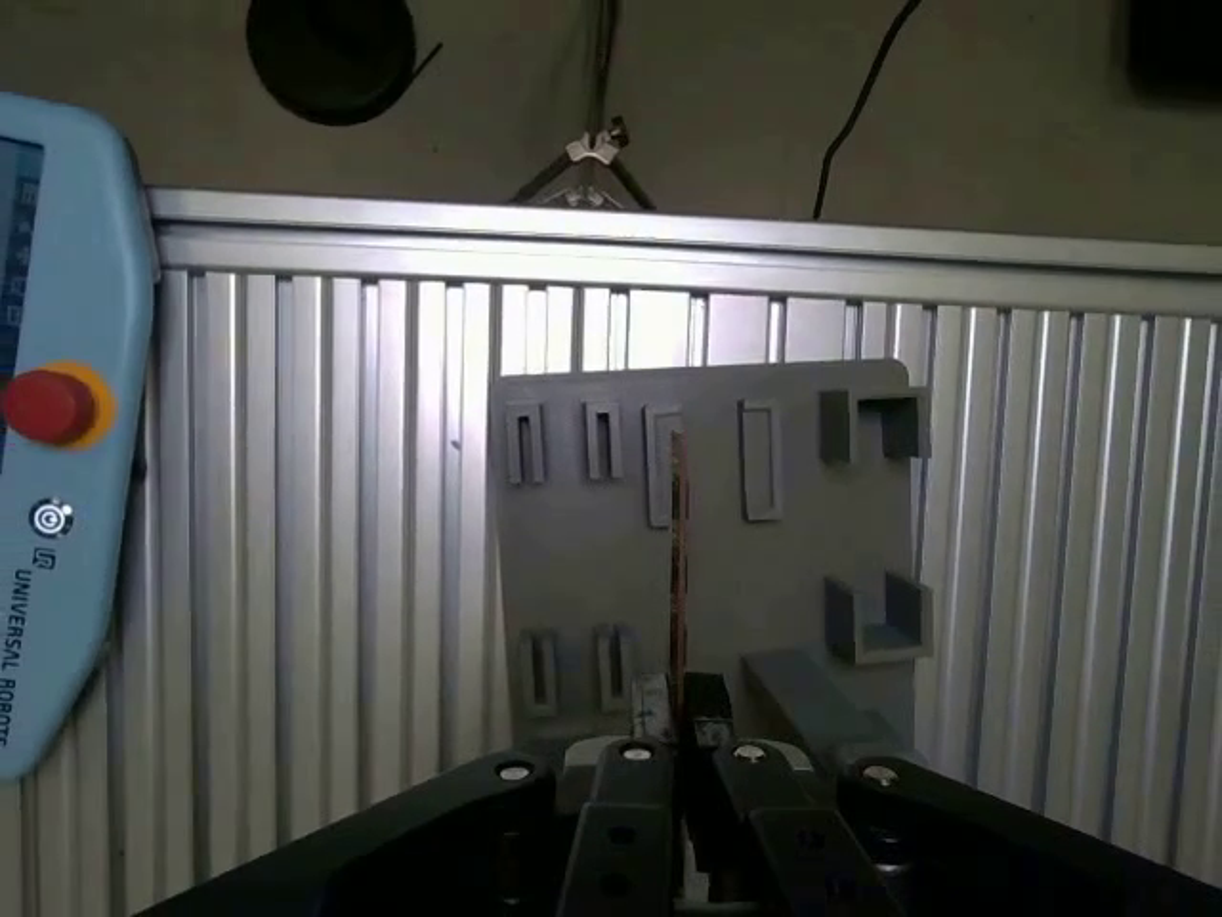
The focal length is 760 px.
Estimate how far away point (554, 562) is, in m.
0.366
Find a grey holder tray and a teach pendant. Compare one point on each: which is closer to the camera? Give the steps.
Grey holder tray: pixel (762, 574), depth ≈ 37.5 cm
Teach pendant: pixel (58, 478), depth ≈ 31.9 cm
Compare the depths: 31.9 < 37.5
Closer to the camera: teach pendant
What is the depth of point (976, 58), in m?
1.194
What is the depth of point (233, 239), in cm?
35.1
